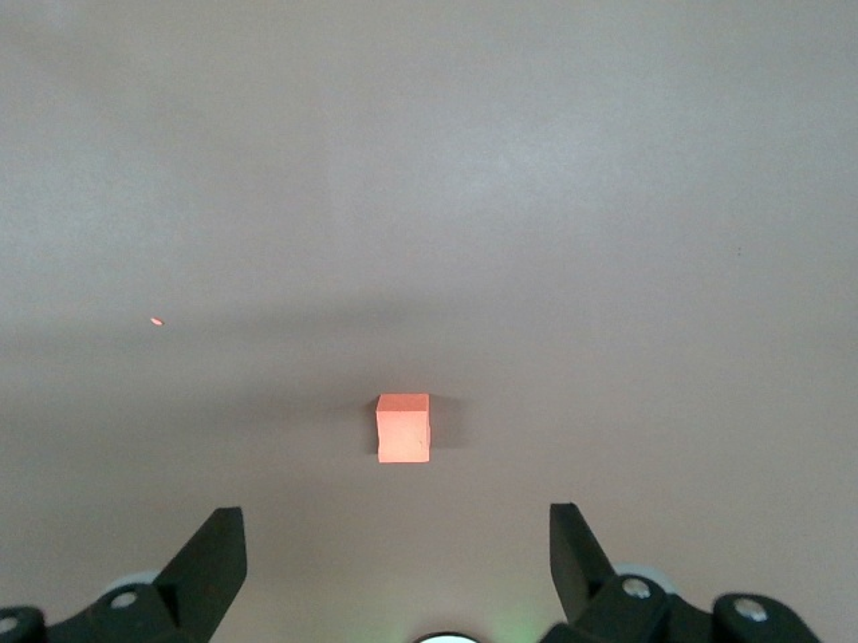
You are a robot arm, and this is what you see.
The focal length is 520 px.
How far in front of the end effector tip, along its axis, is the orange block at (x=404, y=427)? 17 inches
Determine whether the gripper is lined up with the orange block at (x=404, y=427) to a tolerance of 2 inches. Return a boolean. False
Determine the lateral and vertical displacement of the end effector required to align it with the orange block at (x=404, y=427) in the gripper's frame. Left: 1 inch, then down: 4 inches
